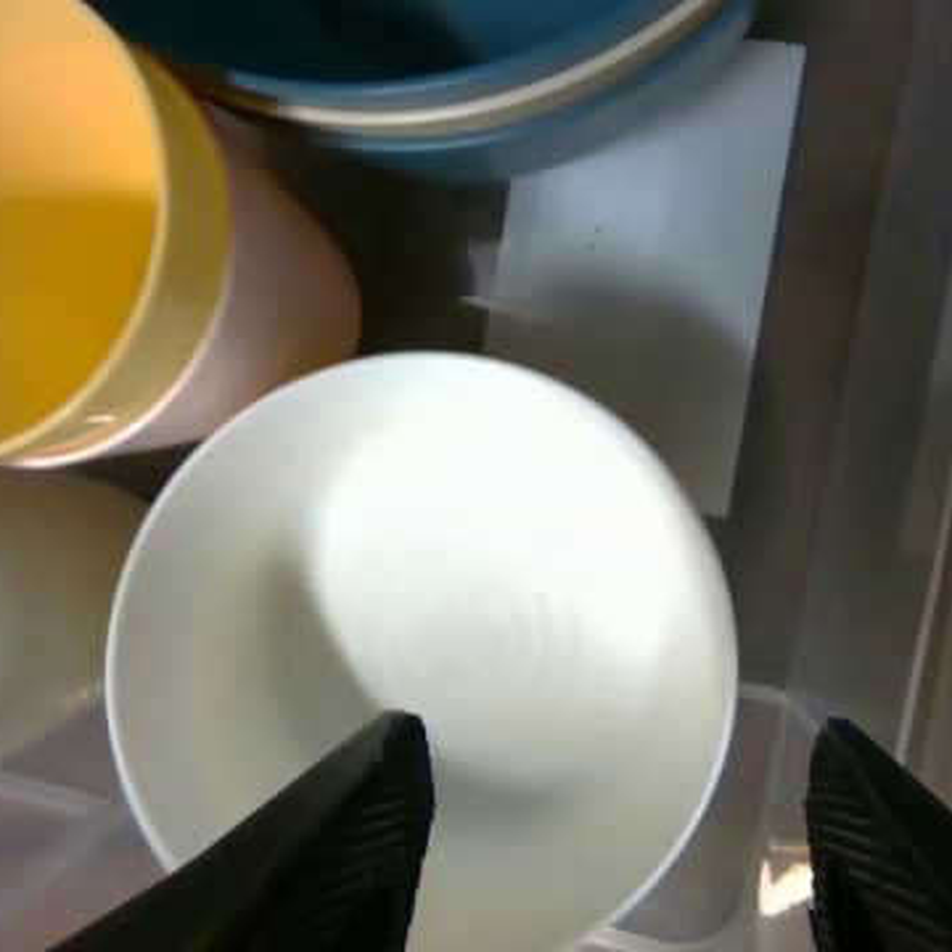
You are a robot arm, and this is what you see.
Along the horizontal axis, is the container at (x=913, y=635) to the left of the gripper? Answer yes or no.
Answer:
No.
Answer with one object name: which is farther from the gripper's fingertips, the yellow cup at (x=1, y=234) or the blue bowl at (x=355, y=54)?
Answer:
The blue bowl.
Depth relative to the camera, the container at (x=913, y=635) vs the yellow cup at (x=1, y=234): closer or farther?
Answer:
Farther.
